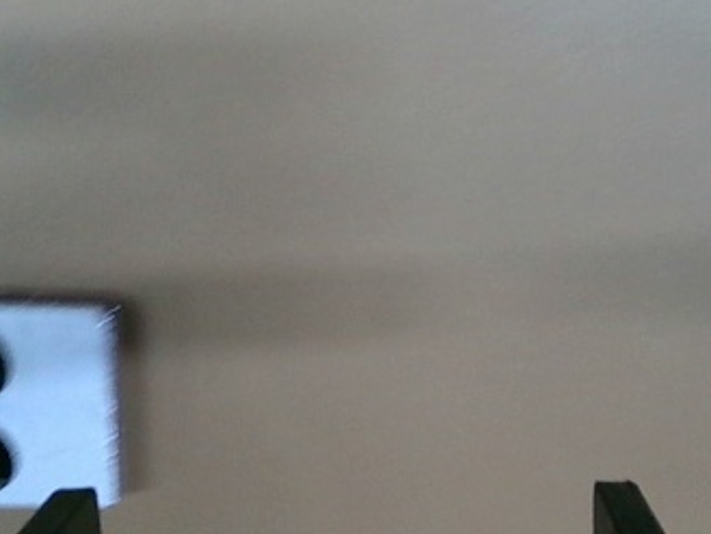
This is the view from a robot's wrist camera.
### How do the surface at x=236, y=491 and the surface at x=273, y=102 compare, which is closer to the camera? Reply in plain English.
The surface at x=273, y=102 is nearer the lens.

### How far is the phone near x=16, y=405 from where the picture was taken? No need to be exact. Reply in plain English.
That's 33cm.

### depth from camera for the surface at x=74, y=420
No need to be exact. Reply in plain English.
It's 33cm away.

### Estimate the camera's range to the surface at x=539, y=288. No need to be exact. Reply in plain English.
Approximately 33cm.

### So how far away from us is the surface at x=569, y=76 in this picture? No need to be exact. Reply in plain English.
Approximately 30cm.

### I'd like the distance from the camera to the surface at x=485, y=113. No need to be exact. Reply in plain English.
31cm from the camera.

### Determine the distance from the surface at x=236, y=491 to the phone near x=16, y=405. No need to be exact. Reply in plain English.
My estimate is 9cm.

